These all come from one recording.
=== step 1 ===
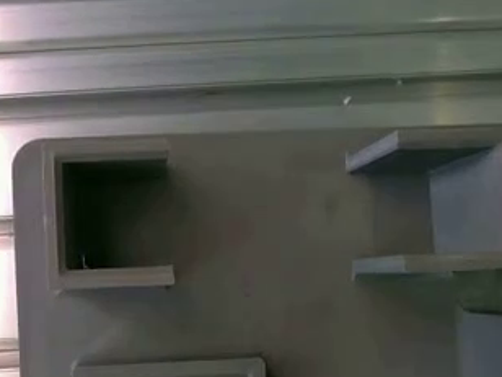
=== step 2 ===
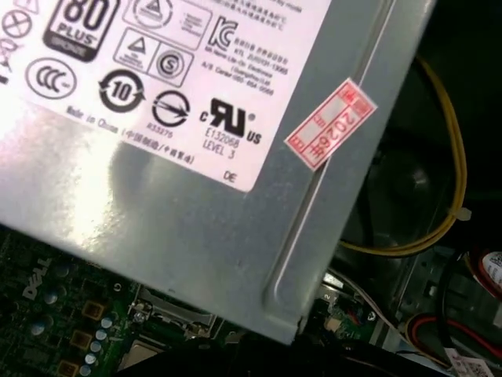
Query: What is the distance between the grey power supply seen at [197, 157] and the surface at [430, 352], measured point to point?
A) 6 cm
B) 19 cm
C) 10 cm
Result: B)
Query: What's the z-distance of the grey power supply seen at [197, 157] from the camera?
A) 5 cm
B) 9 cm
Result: A)
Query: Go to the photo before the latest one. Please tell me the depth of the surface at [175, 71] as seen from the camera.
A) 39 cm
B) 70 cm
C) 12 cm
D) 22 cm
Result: D)
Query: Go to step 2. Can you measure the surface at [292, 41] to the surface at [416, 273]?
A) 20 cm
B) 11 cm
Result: A)
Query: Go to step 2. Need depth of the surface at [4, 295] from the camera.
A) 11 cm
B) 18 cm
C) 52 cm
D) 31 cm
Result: B)
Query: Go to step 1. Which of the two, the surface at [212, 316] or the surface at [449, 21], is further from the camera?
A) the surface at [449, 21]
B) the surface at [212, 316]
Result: A)
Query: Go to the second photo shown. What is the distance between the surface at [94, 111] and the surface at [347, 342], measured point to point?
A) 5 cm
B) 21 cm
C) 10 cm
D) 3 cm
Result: C)
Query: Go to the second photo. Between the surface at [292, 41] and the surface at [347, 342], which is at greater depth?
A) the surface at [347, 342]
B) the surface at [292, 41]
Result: A)
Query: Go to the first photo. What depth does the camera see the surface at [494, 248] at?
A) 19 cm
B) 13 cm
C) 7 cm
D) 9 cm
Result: A)
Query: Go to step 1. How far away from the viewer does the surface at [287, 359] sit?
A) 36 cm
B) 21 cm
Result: B)
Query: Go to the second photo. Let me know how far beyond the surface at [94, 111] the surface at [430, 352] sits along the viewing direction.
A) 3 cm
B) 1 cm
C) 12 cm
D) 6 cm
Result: C)
